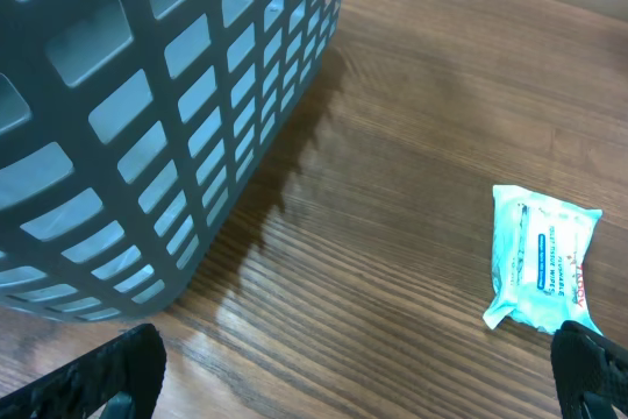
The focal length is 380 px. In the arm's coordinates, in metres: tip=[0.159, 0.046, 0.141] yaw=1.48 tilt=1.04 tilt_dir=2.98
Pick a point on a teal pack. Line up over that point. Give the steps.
Teal pack: pixel (543, 227)
Where the gripper would land: (325, 408)
Offset right in the image: about 0.152 m
Offset up in the image: about 0.118 m
Image right, in the arm's axes = (cos(yaw), sin(yaw)) = (cos(1.48), sin(1.48)) = (0.091, 0.996)
Image up, in the arm's axes = (-sin(yaw), cos(yaw)) = (-0.996, 0.091)
Move = offset right * image right + offset up * image up = 0.152 * (0.091, 0.996) + 0.118 * (-0.996, 0.091) = (-0.104, 0.162) m
Target = tip + move = (0.159, 0.046) + (-0.104, 0.162) = (0.055, 0.208) m
Length of the move = sqrt((-0.104)^2 + 0.162^2) = 0.193 m
Already lined up (within 0.02 m)? 0.193 >= 0.02, so no
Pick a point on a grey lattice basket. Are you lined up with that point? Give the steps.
Grey lattice basket: pixel (145, 89)
Where the gripper would land: (325, 408)
Offset right in the image: about -0.074 m
Offset up in the image: about 0.080 m
Image right, in the arm's axes = (cos(yaw), sin(yaw)) = (cos(1.48), sin(1.48)) = (0.091, 0.996)
Image up, in the arm's axes = (-sin(yaw), cos(yaw)) = (-0.996, 0.091)
Move = offset right * image right + offset up * image up = -0.074 * (0.091, 0.996) + 0.080 * (-0.996, 0.091) = (-0.086, -0.066) m
Target = tip + move = (0.159, 0.046) + (-0.086, -0.066) = (0.073, -0.020) m
Length of the move = sqrt((-0.086)^2 + (-0.066)^2) = 0.108 m
Lined up (within 0.02 m)? 0.108 >= 0.02, so no
